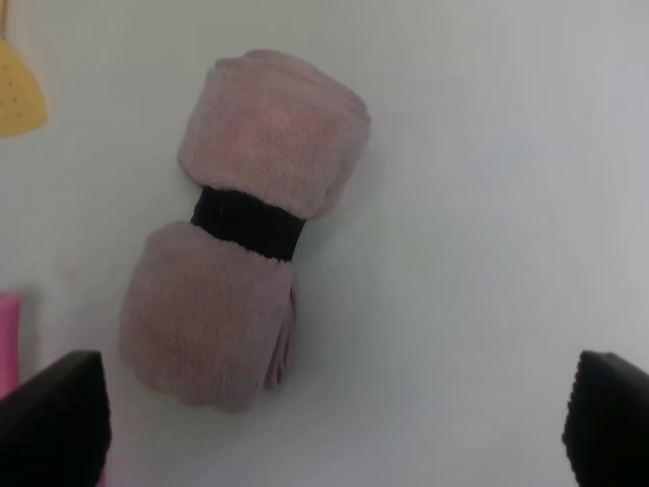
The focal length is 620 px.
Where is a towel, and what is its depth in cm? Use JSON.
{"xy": [248, 229], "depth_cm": 30.3}
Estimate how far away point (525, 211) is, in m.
0.33
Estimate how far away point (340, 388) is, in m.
0.35
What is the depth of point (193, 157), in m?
0.30
